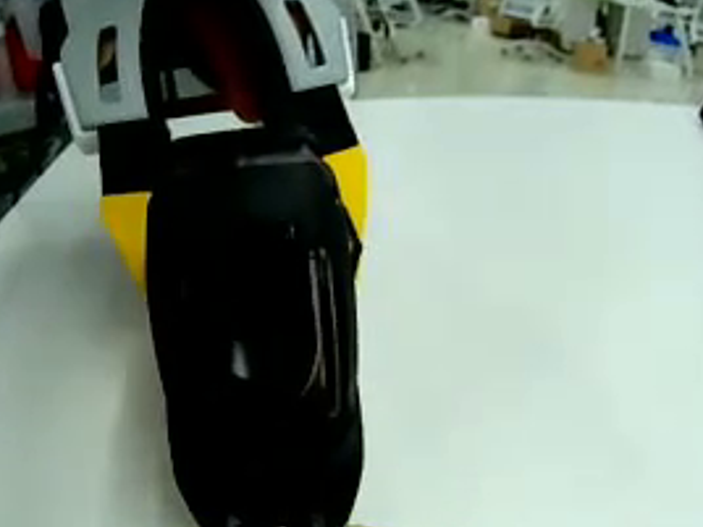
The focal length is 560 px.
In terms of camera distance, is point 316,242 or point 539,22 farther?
point 539,22

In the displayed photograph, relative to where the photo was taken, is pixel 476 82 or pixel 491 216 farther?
pixel 476 82

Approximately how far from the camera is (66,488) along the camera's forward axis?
5.28 inches

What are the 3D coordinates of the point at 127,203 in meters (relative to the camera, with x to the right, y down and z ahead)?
(-0.067, -0.018, 0.157)

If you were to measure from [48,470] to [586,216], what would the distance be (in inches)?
10.69

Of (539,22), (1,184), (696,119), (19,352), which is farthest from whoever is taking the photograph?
(539,22)

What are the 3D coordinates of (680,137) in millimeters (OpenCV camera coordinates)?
(287, -105, 410)

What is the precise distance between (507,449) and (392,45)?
4.345m

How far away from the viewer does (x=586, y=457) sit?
14.8 cm

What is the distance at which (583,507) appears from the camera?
13.3cm

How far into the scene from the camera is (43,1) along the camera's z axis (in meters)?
0.947

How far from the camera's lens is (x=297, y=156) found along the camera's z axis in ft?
0.386

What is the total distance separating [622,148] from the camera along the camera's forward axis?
0.378m

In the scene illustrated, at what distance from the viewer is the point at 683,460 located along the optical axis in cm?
14.3

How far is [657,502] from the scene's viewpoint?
0.432 feet

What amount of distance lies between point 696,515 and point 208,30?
0.735 ft

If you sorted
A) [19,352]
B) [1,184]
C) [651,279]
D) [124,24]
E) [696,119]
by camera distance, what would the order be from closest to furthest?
[124,24], [19,352], [651,279], [696,119], [1,184]

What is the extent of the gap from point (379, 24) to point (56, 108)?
381.0cm

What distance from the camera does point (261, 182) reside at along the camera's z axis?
11.2cm

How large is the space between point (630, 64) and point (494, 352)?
477.2 cm

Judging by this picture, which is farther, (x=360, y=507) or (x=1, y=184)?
(x=1, y=184)

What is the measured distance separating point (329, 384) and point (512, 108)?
405mm

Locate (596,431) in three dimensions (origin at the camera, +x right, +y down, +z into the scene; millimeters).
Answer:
(78, 52, 157)
